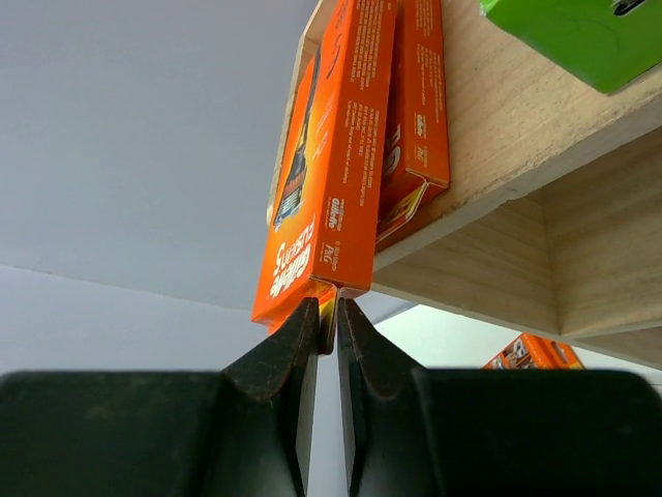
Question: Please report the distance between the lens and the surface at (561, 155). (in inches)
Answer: 5.5 in

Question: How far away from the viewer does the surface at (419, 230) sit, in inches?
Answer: 7.9 in

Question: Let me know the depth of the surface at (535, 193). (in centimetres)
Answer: 40.1 cm

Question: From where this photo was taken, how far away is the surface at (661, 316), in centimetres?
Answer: 28.4 cm

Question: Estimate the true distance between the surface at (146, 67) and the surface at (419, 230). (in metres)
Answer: 0.346 m

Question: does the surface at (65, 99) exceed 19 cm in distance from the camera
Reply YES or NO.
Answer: YES

